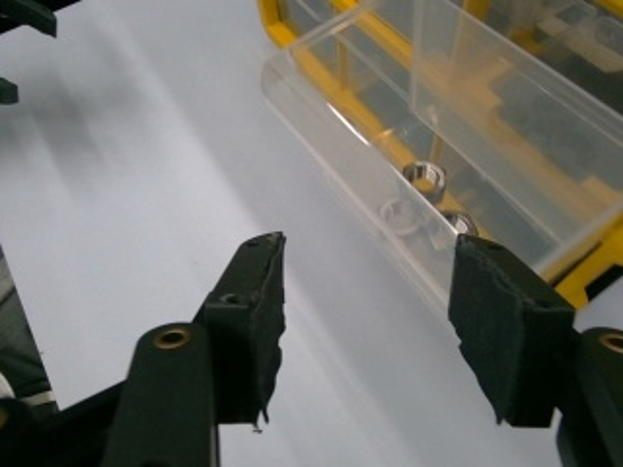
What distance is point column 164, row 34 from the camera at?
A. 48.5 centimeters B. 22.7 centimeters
A

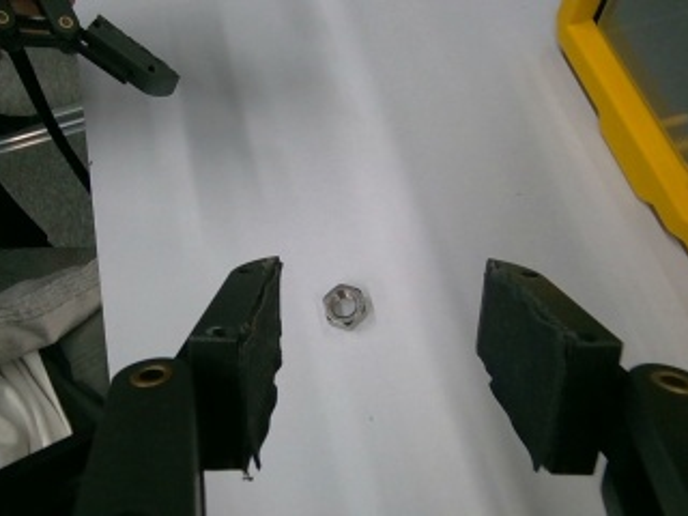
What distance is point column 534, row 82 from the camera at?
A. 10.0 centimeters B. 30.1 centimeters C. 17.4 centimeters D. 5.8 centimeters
B

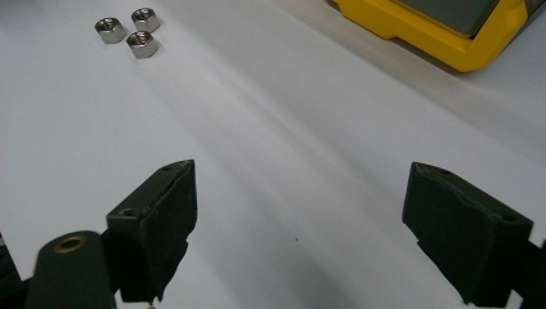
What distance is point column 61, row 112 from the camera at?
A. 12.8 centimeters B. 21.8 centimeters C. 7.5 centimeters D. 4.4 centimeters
B

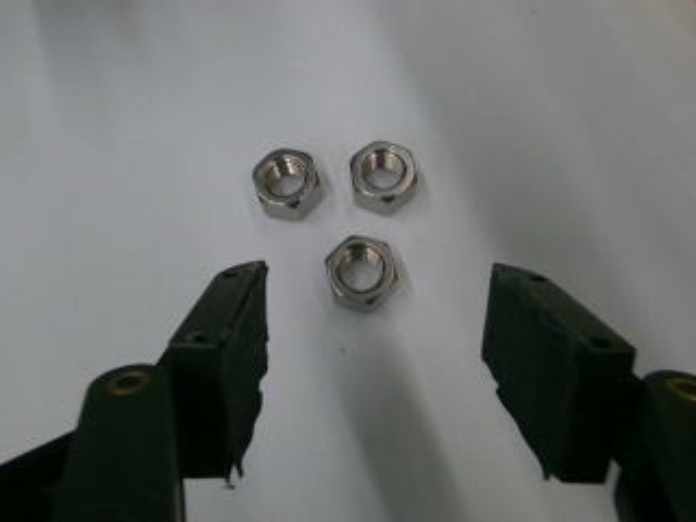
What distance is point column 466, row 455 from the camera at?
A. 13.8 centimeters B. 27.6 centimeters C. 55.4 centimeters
A

